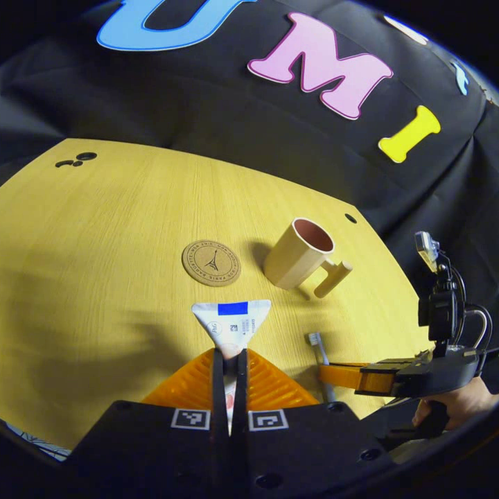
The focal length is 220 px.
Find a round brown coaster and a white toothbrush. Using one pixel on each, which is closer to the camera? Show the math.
Round brown coaster: pixel (210, 260), depth ≈ 32.5 cm
White toothbrush: pixel (314, 335), depth ≈ 29.3 cm
Comparison: 29.3 < 32.5
Answer: white toothbrush
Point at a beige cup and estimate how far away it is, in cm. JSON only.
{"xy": [303, 250], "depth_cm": 28.9}
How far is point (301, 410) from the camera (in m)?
0.063
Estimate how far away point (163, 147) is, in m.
0.523
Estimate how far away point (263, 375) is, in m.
0.102
